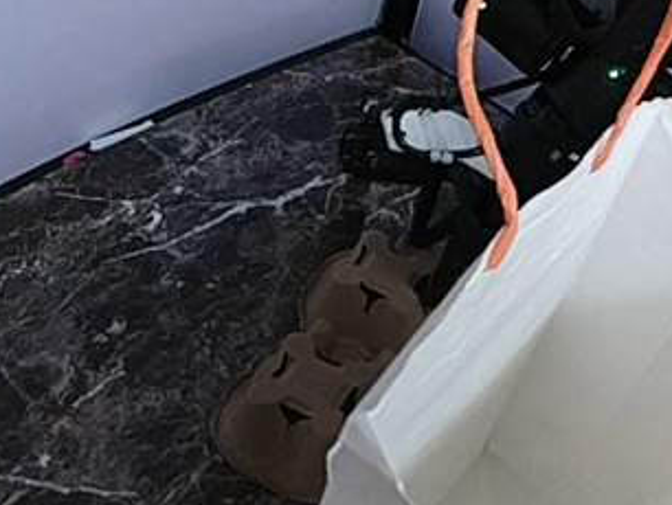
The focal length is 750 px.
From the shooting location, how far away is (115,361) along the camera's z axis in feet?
1.559

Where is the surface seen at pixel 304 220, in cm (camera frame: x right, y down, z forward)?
(-2.5, -2.5, 59.1)

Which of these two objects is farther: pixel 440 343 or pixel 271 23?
pixel 271 23

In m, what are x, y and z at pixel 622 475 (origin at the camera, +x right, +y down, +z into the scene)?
(0.161, 0.123, 0.388)

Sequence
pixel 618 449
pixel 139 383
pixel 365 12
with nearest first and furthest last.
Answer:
pixel 618 449 → pixel 139 383 → pixel 365 12

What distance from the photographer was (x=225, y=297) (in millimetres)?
525

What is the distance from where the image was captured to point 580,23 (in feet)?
1.284

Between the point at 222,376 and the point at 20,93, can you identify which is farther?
the point at 20,93

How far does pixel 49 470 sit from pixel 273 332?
6.95 inches

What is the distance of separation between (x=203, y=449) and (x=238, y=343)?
83 millimetres

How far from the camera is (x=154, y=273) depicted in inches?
20.94

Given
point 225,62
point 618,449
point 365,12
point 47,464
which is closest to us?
point 618,449

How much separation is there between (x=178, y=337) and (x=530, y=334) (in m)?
0.249

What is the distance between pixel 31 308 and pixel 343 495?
0.388 m

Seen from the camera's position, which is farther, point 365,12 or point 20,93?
point 365,12

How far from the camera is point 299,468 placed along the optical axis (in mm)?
429

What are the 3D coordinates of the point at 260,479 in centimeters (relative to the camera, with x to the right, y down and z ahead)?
(-4.5, 13.3, 42.9)

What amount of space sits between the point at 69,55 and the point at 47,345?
0.815 ft

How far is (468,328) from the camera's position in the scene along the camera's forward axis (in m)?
0.228

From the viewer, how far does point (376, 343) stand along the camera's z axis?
0.488m

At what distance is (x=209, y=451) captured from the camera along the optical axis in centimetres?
43.9

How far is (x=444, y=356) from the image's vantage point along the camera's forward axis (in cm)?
22.6

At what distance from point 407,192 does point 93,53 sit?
0.290 m
